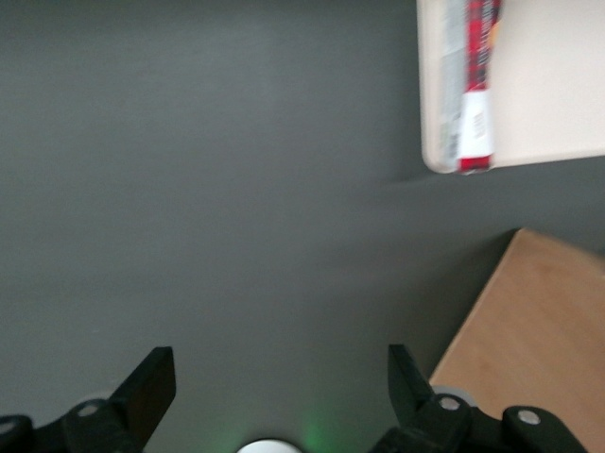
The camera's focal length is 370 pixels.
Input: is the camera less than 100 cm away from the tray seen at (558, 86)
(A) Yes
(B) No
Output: (A)
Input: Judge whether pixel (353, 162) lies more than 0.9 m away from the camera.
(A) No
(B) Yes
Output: (A)
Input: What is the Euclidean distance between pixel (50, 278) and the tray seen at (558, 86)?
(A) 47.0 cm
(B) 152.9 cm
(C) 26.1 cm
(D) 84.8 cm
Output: (D)
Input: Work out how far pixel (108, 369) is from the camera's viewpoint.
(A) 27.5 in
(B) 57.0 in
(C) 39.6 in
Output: (A)
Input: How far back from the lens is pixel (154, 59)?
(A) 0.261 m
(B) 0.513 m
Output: (B)
